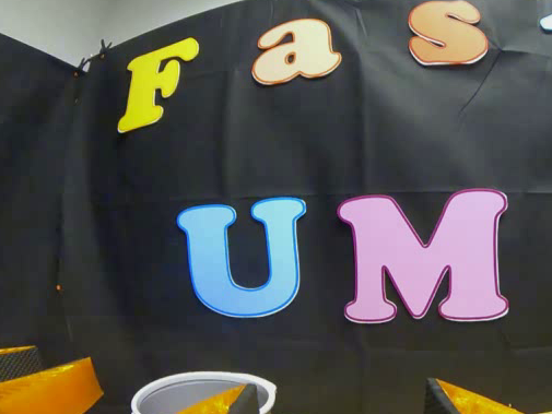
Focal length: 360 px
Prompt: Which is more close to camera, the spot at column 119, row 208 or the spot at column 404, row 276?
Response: The spot at column 404, row 276

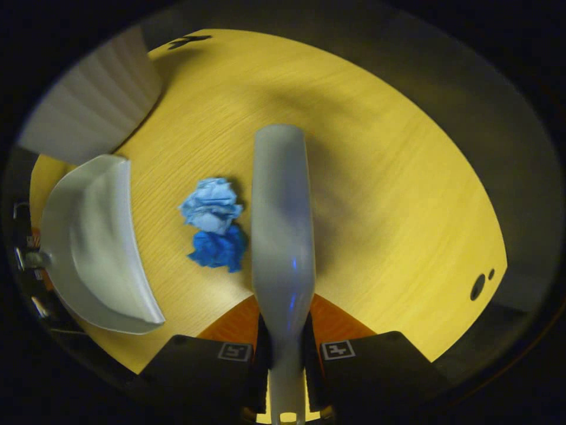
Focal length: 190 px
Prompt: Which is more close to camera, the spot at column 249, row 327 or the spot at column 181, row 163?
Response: The spot at column 249, row 327

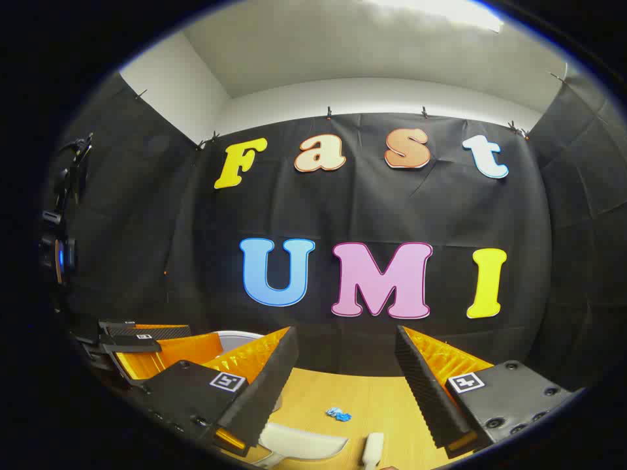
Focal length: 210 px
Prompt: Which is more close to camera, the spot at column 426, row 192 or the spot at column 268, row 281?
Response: The spot at column 426, row 192

